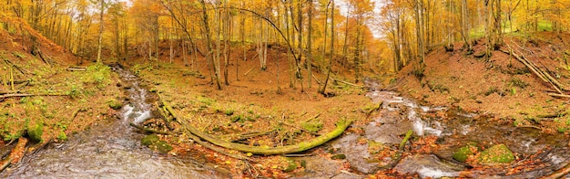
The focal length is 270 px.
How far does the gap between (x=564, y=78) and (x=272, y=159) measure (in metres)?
14.3

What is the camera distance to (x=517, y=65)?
45.1ft

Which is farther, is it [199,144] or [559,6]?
[559,6]

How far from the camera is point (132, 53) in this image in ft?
110

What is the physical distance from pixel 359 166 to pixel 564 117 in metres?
7.53

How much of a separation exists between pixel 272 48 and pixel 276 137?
2228 cm

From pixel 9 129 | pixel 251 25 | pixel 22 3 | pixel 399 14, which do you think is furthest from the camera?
pixel 251 25

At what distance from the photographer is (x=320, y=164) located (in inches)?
300

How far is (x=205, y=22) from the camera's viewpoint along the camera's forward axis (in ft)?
49.0

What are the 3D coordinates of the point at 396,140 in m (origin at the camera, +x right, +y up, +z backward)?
(3.90, -1.76, -9.45)

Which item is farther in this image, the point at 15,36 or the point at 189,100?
the point at 15,36

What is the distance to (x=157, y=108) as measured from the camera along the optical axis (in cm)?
1248

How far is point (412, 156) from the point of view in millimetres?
7828

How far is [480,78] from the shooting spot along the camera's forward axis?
1459 centimetres

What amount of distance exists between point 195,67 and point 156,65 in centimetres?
406

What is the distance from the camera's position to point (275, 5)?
49.0 feet

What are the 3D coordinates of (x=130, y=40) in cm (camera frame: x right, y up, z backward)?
(-2051, 647, -3597)

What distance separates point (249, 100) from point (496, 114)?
36.3 ft

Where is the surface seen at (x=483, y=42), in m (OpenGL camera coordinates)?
(13.36, 3.15, -18.17)

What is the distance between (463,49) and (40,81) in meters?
24.9

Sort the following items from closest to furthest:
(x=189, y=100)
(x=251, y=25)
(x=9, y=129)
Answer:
(x=9, y=129)
(x=189, y=100)
(x=251, y=25)

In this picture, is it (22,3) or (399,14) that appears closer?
(22,3)

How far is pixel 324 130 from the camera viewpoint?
10.4m
